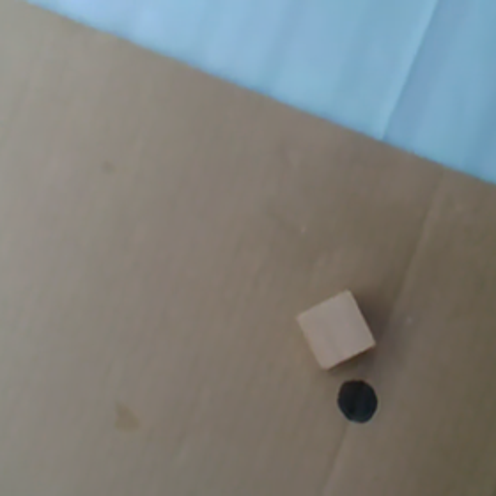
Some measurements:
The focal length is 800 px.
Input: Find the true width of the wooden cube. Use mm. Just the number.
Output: 29
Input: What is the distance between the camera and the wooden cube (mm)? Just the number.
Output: 385
